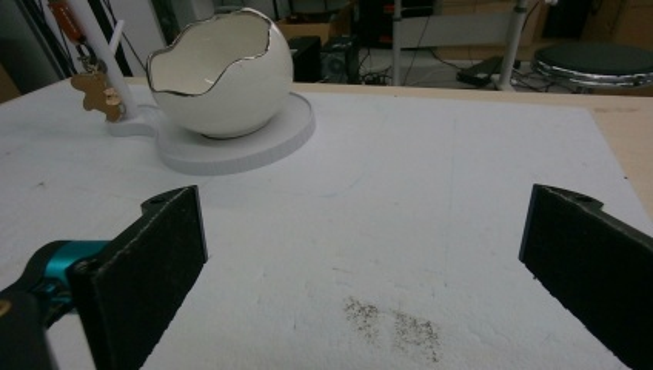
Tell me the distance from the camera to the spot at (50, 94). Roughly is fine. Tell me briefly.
Around 54 cm.
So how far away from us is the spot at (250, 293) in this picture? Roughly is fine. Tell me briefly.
Roughly 20 cm.
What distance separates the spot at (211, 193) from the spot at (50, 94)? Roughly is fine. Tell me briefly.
~46 cm
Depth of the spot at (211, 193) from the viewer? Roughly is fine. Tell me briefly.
I'd estimate 28 cm.
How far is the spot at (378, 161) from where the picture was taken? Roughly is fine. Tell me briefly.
Roughly 30 cm from the viewpoint.
